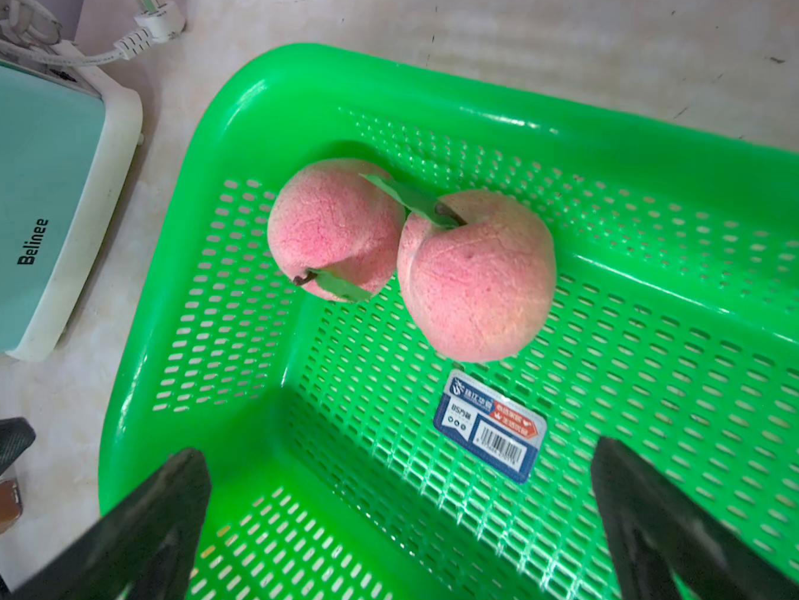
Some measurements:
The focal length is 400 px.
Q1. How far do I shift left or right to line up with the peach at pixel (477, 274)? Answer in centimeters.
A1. right 3cm

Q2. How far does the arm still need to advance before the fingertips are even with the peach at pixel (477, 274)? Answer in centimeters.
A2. roughly 7cm

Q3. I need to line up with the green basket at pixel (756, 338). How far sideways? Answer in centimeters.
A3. right 16cm

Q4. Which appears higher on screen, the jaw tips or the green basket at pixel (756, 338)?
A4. the green basket at pixel (756, 338)

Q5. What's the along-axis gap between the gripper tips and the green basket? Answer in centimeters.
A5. roughly 8cm

